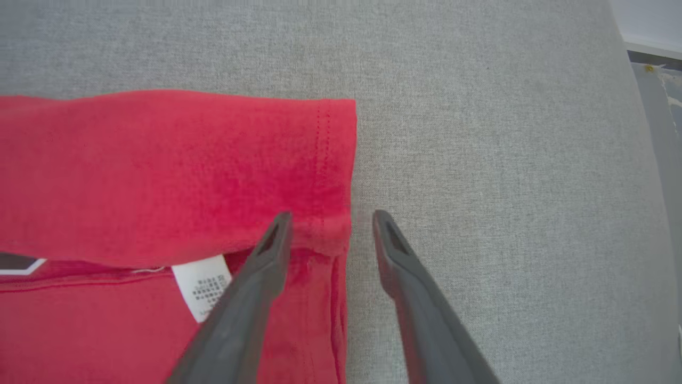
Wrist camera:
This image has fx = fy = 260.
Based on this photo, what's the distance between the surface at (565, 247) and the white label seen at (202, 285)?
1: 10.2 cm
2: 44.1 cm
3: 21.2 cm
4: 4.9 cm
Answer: 3
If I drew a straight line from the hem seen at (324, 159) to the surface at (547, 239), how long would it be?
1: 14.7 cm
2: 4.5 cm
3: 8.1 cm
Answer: 1
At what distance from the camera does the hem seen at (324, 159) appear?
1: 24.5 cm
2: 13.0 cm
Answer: 2
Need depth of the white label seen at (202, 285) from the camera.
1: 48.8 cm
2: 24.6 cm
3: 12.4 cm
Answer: 3
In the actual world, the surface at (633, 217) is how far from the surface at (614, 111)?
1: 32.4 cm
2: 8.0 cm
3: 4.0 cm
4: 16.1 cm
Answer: 2
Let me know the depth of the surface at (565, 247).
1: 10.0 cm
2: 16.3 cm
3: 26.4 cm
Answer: 2
